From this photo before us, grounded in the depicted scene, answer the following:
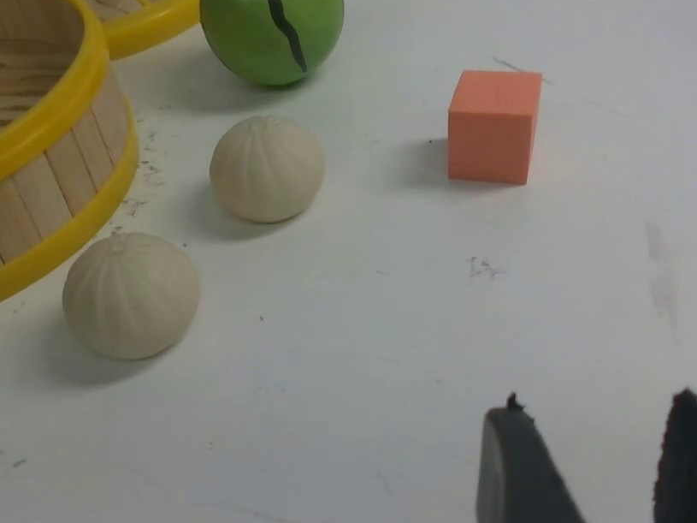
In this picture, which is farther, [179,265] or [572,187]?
[572,187]

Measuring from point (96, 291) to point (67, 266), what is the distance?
0.072 metres

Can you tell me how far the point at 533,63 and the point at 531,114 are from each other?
107mm

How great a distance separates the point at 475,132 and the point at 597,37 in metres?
0.137

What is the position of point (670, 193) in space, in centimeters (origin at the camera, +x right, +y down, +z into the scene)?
(12.8, -2.7, 32.1)

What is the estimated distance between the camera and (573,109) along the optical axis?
37.4 centimetres

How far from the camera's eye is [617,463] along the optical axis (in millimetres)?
236

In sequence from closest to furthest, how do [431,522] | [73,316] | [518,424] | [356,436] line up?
[518,424]
[431,522]
[356,436]
[73,316]

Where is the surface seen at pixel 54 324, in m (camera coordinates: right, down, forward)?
(-0.121, 0.026, 0.312)

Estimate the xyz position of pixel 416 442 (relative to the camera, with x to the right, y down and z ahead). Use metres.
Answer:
(0.022, 0.058, 0.250)

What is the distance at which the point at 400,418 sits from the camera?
0.257m

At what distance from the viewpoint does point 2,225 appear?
0.310 metres

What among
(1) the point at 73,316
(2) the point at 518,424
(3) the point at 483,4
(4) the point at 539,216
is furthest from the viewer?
(3) the point at 483,4

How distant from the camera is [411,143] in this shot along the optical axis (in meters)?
0.372

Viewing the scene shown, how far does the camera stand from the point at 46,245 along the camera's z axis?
33.0 centimetres

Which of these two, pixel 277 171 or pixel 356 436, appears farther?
pixel 277 171

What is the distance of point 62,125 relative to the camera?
12.54 inches

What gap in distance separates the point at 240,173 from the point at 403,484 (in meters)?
0.149

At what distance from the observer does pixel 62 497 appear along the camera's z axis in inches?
9.84

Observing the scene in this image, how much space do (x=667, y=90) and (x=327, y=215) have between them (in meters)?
0.169

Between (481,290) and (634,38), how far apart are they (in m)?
0.196

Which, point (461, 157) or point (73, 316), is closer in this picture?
point (73, 316)

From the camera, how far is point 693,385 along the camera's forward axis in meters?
0.253
